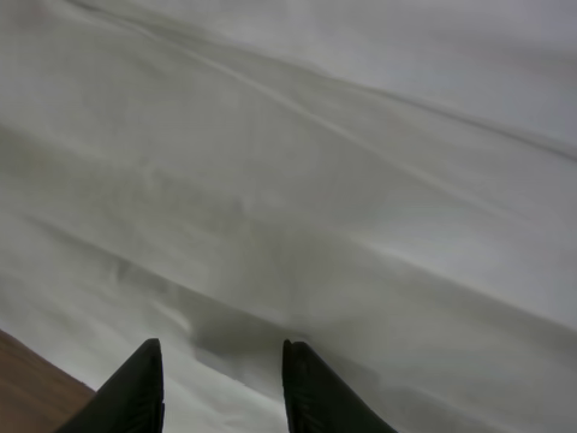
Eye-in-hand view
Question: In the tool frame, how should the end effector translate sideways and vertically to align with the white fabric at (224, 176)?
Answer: Left 2 millimetres / up 40 millimetres.

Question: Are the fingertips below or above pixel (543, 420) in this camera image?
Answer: Above.

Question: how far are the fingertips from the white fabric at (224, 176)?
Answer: 45 millimetres.

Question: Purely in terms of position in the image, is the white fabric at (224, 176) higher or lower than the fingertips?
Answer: Higher.

